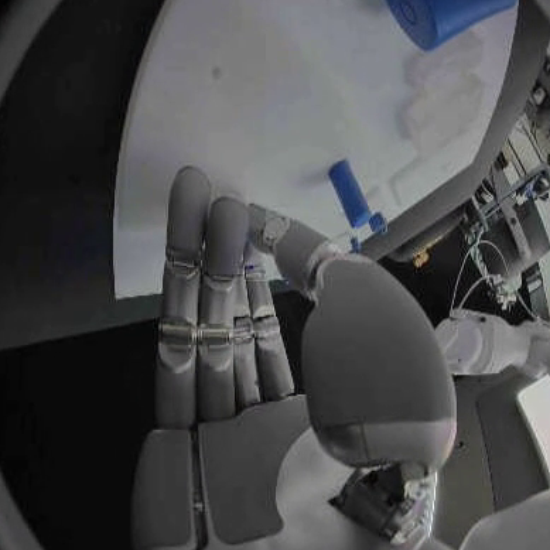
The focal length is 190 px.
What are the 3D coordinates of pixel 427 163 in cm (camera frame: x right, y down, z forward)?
(17.8, -11.1, 16.6)

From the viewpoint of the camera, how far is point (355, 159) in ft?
0.43

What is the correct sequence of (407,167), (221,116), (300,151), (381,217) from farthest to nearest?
1. (381,217)
2. (407,167)
3. (300,151)
4. (221,116)

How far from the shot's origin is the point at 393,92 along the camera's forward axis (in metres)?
0.08

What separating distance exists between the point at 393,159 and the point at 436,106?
0.06 meters

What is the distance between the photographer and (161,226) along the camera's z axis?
11.2 cm

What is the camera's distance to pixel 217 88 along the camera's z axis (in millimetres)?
58

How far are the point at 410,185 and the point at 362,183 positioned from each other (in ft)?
0.34

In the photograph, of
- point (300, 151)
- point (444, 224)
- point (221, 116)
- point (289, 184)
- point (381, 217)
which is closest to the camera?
point (221, 116)

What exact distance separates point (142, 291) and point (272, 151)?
0.572ft

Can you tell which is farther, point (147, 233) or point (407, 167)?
point (407, 167)

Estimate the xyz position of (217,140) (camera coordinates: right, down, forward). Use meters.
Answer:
(-0.027, -0.050, 0.078)

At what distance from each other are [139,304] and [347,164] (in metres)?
0.28

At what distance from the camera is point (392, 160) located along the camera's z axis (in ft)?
0.48

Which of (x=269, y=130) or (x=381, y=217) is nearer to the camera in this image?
(x=269, y=130)

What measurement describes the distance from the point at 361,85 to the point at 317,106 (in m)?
0.03

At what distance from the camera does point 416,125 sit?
112mm

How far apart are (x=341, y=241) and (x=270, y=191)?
0.20m

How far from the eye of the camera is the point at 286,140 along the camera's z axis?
93 millimetres

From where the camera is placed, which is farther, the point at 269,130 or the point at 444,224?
the point at 444,224

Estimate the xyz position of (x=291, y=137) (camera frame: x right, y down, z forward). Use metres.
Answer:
(0.008, -0.059, 0.093)

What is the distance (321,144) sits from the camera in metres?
0.10

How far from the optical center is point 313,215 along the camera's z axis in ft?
0.60
